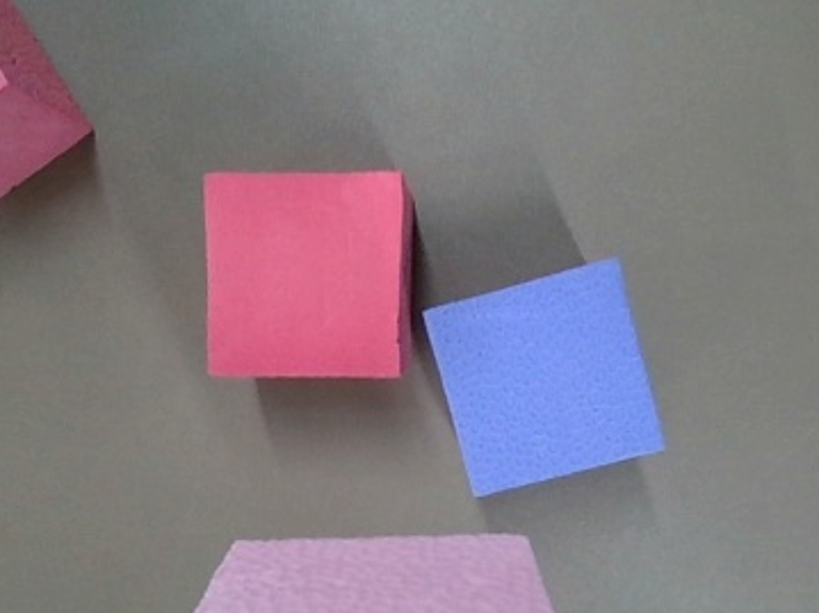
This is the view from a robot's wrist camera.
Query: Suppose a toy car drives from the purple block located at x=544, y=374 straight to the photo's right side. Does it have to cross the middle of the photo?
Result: No
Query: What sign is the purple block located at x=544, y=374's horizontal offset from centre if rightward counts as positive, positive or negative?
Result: Positive
